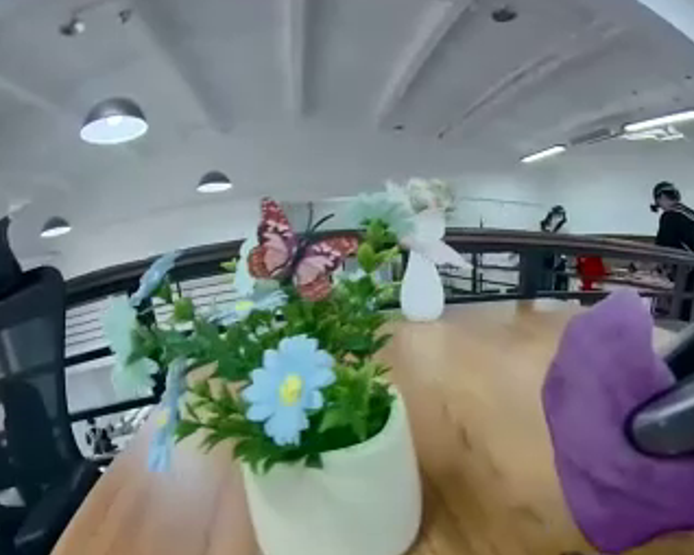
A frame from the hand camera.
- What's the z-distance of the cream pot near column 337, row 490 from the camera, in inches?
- 5.2 inches.
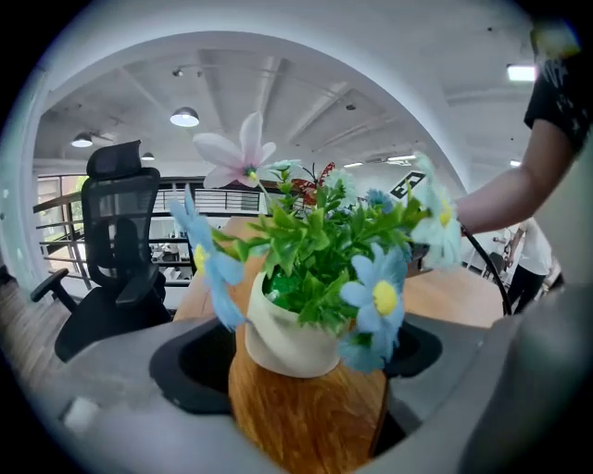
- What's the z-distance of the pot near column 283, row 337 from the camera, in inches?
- 3.6 inches.
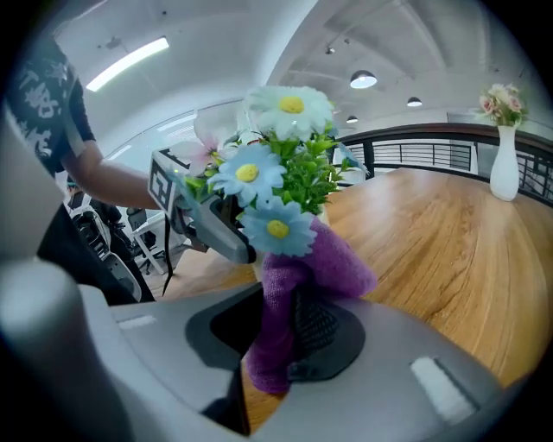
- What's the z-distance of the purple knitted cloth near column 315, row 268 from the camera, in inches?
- 3.6 inches.
